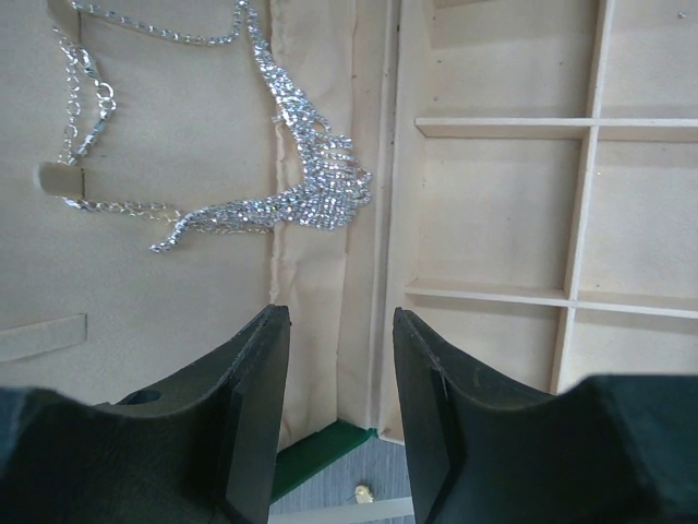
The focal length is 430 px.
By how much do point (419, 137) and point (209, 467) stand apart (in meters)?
0.196

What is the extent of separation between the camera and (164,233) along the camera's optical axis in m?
0.135

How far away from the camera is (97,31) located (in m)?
0.114

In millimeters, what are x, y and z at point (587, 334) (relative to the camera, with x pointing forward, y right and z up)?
(217, 121, -36)

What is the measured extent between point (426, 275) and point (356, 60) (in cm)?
12.0

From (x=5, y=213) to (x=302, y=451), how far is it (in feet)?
0.475

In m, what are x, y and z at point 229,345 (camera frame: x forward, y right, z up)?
(0.105, -0.030, -0.020)

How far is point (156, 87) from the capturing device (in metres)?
0.128

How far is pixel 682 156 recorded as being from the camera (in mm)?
196

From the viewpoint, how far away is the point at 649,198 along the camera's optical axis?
0.203 meters

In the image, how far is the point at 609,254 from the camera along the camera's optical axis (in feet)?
0.693

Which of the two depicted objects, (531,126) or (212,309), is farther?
(531,126)

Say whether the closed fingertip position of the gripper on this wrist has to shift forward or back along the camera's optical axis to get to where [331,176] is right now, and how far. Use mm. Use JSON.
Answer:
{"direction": "forward", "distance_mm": 29}

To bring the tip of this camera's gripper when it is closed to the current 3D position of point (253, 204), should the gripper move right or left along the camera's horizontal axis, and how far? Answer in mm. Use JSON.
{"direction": "left", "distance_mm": 33}

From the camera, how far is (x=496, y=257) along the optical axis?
0.232 meters

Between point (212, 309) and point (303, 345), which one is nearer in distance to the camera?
point (212, 309)

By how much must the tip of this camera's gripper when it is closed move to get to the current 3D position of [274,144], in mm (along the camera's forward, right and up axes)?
(19, -26, 65)

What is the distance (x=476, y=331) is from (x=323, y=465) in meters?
0.110

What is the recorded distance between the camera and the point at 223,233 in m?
0.153

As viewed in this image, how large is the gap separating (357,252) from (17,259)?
131 millimetres

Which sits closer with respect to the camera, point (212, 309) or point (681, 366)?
point (212, 309)

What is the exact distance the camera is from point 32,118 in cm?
10.4

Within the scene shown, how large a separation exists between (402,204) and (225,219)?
0.297ft

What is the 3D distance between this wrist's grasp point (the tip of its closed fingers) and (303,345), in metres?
0.047

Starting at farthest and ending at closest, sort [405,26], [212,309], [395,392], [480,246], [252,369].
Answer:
[480,246] → [395,392] → [405,26] → [212,309] → [252,369]

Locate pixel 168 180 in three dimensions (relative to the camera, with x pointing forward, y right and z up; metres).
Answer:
(0.134, -0.057, 0.026)

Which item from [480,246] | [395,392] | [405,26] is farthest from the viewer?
[480,246]
